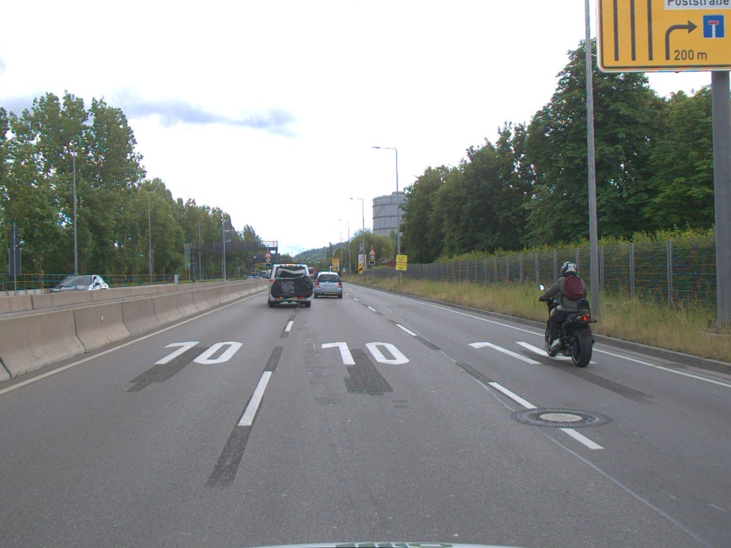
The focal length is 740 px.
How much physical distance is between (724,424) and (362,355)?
711 cm

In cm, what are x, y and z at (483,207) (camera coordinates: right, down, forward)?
(1049, -566, 6585)

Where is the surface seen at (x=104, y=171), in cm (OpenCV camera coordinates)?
(-2813, -1058, 7913)

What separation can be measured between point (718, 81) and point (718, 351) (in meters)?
5.29

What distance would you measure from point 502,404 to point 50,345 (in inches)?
306

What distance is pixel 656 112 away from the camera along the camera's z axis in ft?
137

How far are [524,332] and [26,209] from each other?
53.3 meters

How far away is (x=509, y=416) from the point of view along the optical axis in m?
7.98

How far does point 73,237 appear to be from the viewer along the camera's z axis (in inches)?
3089

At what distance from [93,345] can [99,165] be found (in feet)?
225

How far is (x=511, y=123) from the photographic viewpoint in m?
69.8

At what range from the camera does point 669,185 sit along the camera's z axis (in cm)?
3783

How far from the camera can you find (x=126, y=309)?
693 inches

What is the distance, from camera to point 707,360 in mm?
12243

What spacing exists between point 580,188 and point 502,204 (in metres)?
22.9

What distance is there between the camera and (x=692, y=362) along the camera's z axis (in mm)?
12660

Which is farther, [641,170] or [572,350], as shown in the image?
[641,170]

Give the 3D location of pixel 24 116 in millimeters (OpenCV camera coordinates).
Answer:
(-35765, -15817, 76910)

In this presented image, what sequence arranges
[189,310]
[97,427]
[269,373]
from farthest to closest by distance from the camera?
[189,310], [269,373], [97,427]

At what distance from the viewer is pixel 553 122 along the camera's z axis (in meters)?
40.9

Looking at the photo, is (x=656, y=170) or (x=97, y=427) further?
(x=656, y=170)

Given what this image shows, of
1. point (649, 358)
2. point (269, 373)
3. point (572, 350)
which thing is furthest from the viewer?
point (649, 358)

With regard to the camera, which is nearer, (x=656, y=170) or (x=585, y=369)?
(x=585, y=369)
